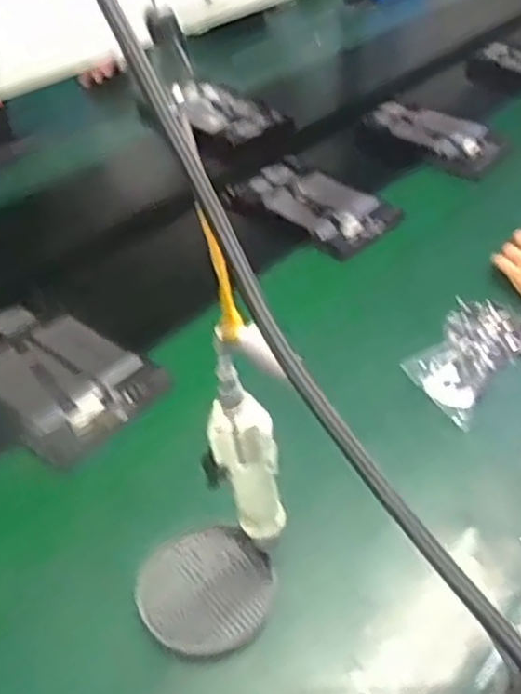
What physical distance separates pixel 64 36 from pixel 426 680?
602 mm

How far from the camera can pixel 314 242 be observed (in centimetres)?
98.7

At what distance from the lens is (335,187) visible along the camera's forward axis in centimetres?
109.4

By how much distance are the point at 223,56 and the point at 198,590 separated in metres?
1.36

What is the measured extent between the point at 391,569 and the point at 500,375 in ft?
0.88

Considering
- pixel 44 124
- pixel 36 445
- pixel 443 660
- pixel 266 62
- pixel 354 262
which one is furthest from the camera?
pixel 266 62

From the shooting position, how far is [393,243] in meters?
1.02

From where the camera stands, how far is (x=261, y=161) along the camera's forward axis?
1.19 m

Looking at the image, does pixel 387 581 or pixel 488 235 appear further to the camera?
pixel 488 235

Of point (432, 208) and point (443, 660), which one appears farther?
point (432, 208)

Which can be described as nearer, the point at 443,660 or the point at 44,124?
the point at 443,660

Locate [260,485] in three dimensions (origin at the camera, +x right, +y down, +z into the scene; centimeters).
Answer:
(0.2, 10.4, 55.8)

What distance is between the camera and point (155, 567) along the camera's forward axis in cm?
64.0

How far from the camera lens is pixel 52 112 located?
1216 millimetres

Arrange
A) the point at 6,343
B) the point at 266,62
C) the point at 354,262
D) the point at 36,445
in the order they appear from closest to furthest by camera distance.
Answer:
1. the point at 36,445
2. the point at 6,343
3. the point at 354,262
4. the point at 266,62

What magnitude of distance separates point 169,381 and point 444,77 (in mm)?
1075

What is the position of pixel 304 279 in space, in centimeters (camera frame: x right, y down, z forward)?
(6.0, -9.1, 94.9)

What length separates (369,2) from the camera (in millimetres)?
1738

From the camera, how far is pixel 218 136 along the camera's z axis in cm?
116.8

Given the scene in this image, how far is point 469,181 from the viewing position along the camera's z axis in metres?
1.09

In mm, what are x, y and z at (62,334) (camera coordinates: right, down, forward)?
(-219, -16, 842)

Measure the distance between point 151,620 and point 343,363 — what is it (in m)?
0.36

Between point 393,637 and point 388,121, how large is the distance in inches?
34.44
